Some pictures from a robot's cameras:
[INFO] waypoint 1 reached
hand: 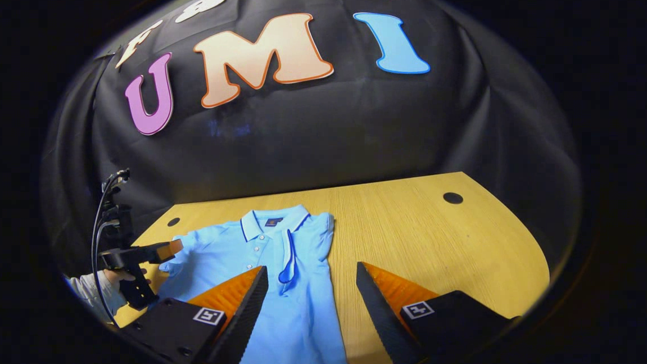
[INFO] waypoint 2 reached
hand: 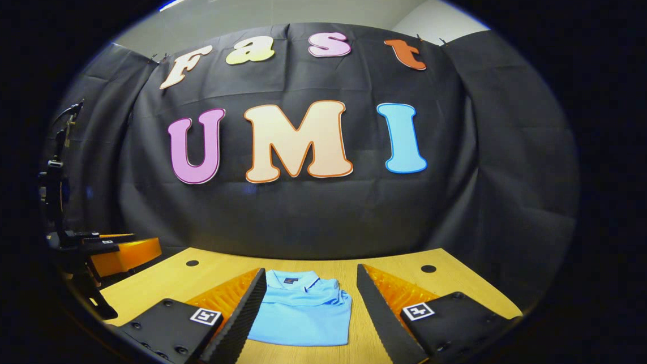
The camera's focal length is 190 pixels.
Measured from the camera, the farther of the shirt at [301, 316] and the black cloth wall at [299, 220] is the black cloth wall.
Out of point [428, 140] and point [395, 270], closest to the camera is point [395, 270].
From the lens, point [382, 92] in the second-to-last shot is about 389 mm away.
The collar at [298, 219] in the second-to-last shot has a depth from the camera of 382 mm.
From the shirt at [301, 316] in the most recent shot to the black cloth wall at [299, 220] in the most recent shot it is 351 mm.
